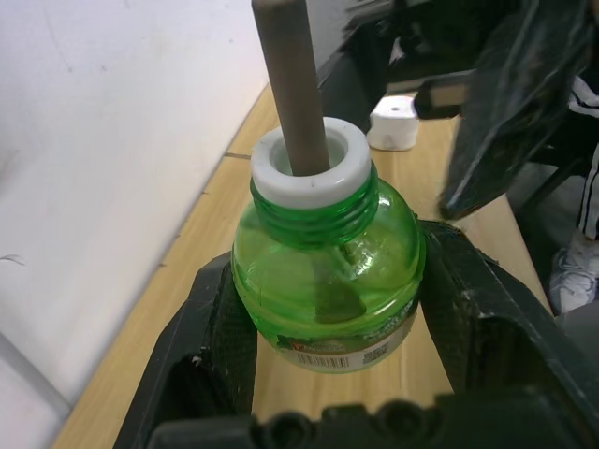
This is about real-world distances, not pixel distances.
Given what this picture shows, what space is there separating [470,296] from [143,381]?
58 millimetres

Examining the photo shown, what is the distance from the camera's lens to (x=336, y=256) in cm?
7.1

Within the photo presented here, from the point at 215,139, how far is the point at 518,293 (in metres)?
0.354

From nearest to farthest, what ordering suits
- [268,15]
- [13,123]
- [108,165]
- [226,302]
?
[268,15]
[226,302]
[13,123]
[108,165]

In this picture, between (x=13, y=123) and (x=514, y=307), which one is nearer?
(x=514, y=307)

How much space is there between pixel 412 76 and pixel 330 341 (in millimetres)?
111

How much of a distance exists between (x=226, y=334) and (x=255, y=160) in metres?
0.033

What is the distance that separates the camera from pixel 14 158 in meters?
0.167

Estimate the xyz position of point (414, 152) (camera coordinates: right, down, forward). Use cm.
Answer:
(11.8, -7.8, 39.0)

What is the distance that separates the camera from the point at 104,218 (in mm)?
232

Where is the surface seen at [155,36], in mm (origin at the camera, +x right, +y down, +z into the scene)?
(-105, -134, 257)

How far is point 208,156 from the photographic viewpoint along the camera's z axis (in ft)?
1.200

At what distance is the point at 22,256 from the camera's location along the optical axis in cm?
17.8

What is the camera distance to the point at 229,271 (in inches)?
3.21

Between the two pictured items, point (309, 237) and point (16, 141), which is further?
point (16, 141)

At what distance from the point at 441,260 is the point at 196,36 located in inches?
12.30

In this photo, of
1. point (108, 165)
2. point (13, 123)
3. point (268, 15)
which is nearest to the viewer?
point (268, 15)

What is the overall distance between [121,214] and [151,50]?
11.7 cm

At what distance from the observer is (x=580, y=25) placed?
8.5cm

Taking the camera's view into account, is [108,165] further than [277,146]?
Yes

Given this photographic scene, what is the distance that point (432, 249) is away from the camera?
0.259 ft

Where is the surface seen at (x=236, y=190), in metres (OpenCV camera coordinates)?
(-0.061, -0.032, 0.335)

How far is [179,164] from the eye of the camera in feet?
1.029
